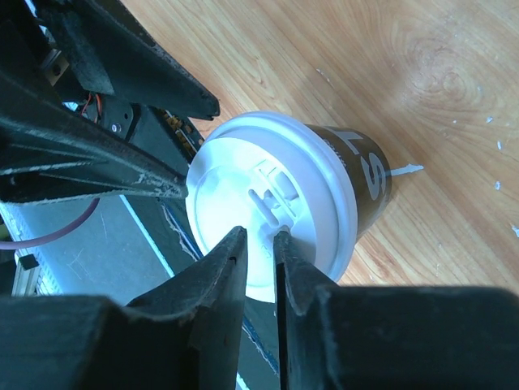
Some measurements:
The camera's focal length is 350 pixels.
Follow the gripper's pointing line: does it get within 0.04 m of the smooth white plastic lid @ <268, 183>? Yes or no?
Yes

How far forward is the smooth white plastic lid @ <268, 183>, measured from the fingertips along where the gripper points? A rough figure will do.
1 cm

